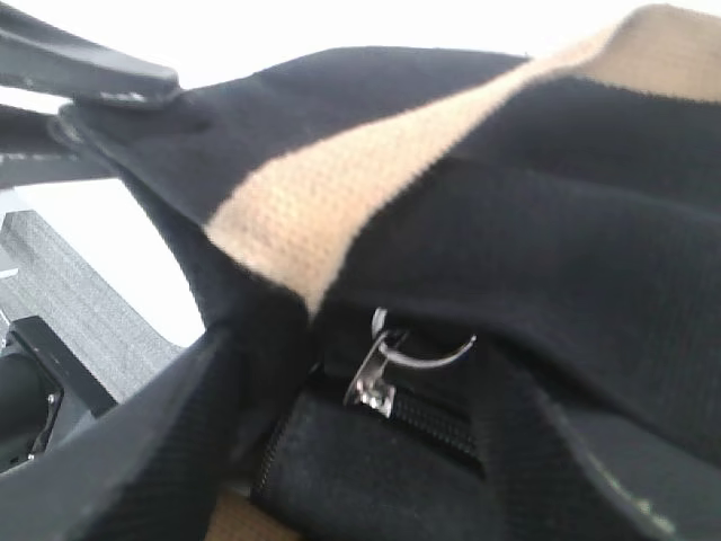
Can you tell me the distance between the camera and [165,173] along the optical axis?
0.322 feet

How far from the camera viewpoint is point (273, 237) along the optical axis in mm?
87

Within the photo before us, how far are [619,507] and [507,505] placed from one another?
4.3 centimetres

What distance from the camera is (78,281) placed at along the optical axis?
1863mm

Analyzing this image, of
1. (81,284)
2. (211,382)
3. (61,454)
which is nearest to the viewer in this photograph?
(61,454)

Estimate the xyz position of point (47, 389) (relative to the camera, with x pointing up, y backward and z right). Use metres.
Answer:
(-0.124, -0.496, -0.280)

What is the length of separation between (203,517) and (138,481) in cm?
3.3

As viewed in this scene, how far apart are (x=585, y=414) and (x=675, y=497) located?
2.1 cm

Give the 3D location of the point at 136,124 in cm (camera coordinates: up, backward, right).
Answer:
(2.4, -10.8, -4.4)

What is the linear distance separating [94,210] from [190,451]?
0.356m

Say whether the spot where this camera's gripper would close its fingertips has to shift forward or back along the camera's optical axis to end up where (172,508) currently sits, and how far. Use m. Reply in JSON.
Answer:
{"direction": "back", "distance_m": 0.042}

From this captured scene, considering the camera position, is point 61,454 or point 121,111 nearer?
point 61,454

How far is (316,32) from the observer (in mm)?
269

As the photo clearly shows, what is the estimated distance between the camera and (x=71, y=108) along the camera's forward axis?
0.105m

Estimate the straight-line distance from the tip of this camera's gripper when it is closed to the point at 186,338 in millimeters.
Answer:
289

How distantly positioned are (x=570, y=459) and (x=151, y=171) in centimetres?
8.0

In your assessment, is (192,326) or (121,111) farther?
(192,326)

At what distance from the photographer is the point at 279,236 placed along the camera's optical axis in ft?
0.285

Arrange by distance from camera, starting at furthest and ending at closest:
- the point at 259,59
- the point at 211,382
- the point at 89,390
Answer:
the point at 89,390
the point at 259,59
the point at 211,382

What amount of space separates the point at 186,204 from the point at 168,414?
1.34 inches

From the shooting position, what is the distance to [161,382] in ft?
0.299

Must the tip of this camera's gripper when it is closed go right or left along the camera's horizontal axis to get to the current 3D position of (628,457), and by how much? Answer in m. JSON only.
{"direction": "right", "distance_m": 0.035}

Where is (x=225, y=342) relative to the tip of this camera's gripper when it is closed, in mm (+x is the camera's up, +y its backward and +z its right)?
(8, 15, -25)

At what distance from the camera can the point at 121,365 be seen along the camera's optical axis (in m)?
1.841

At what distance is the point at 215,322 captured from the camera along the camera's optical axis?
0.111 m

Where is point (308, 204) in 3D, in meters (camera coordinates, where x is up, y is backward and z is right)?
(0.007, -0.089, -0.009)

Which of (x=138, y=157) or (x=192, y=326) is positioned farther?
(x=192, y=326)
